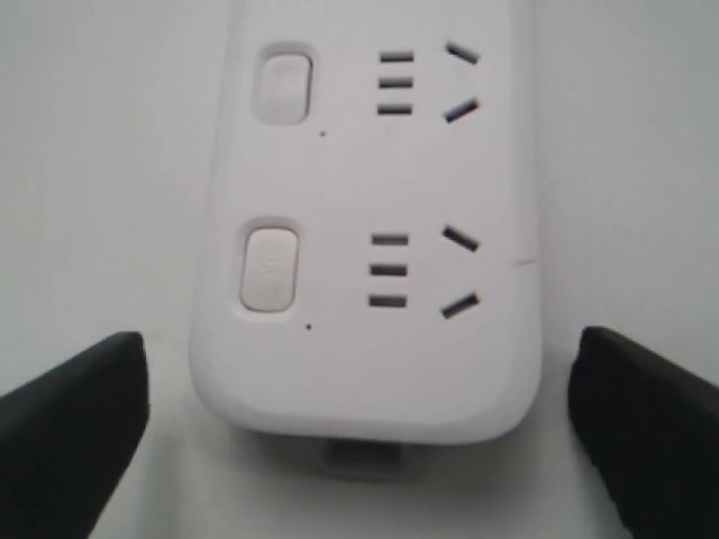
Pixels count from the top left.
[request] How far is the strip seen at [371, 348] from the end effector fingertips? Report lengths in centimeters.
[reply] 1.5 cm
